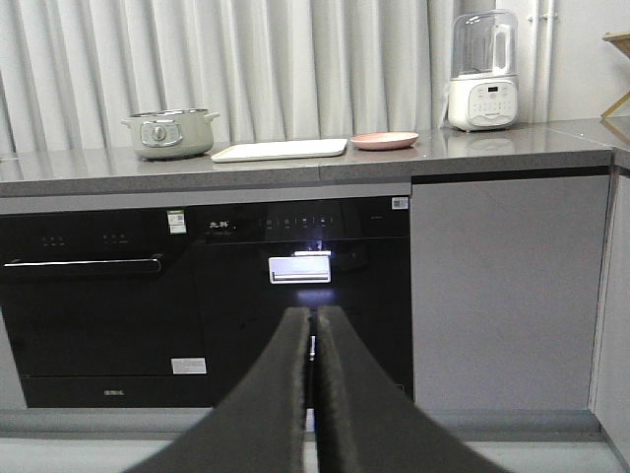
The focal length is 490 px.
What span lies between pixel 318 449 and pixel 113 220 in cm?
132.7

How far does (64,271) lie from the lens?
1.368m

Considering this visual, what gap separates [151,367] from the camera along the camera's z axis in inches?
55.63

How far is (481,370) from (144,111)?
1482 mm

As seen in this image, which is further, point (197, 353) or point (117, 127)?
point (117, 127)

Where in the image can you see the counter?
(512,151)

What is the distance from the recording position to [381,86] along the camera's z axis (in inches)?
68.39

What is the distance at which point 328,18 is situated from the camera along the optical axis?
1711 millimetres

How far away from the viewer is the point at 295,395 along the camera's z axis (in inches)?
3.08

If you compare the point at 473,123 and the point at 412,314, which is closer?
the point at 412,314

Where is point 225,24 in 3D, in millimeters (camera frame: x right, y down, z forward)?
(-312, -704, 1742)

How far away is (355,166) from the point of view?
3.953 feet

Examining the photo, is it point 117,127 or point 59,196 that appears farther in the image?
point 117,127

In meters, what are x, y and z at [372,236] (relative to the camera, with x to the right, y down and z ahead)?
(0.153, 0.037, 1.268)

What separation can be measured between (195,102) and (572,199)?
52.80 inches

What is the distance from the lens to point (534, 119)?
172.9 cm

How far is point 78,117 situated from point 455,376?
5.423 ft

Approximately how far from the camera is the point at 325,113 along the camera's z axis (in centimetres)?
182.3
